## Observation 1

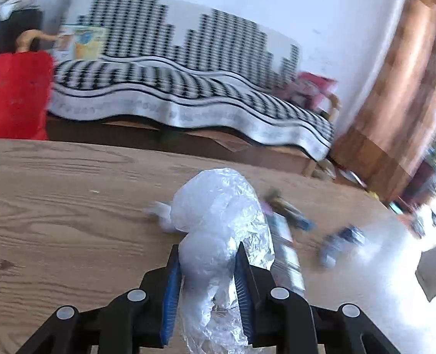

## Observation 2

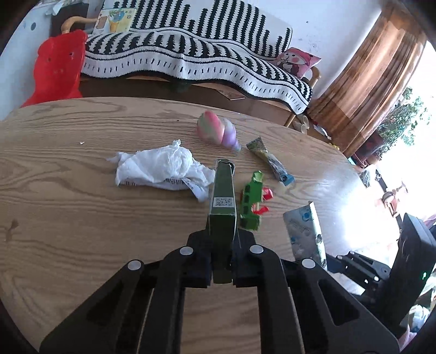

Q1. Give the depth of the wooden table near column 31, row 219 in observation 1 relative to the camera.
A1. About 8.7 inches.

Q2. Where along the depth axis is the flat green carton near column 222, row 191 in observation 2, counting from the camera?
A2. Looks like 3.6 inches.

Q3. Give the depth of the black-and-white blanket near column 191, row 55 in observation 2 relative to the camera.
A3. Approximately 25.0 inches.

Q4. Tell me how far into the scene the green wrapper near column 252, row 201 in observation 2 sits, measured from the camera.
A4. I'd say 7.5 inches.

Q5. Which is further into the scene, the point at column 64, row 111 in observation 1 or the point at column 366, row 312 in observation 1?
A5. The point at column 64, row 111 in observation 1 is more distant.

